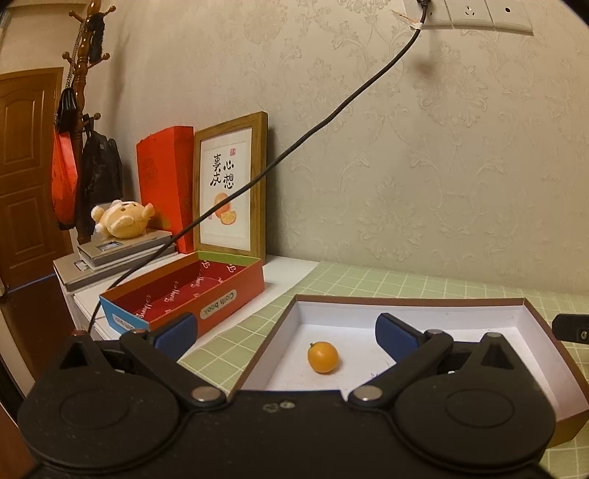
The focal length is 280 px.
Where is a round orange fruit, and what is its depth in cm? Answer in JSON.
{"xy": [322, 355], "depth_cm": 26.8}
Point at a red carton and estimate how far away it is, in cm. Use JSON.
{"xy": [164, 155], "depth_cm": 69.1}
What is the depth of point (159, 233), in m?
0.740
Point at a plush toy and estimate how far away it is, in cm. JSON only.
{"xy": [125, 220], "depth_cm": 67.0}
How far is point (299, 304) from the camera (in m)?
0.364
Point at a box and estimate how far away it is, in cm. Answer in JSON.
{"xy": [146, 298], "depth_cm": 44.4}
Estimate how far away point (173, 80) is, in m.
0.740
